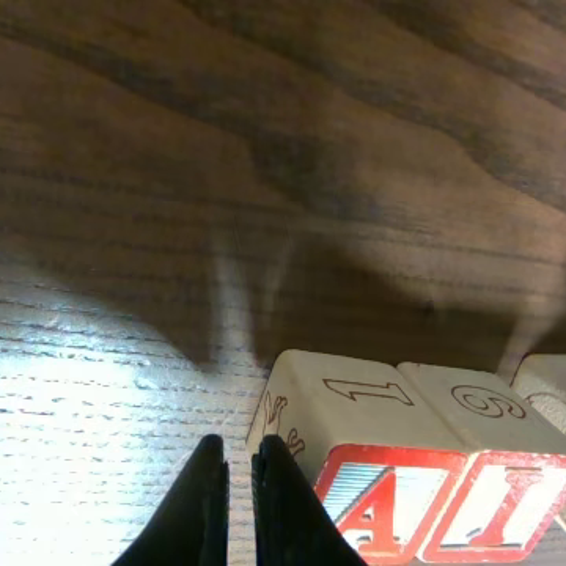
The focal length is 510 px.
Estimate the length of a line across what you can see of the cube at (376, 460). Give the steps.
Physical size ≈ 4.2 cm
Edge pixels: (275, 365), (436, 517)
Apparent size = √((436 - 275)² + (517 - 365)²) = 221 px
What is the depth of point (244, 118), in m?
0.088
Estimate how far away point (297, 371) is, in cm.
10.4
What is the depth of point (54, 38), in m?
0.077
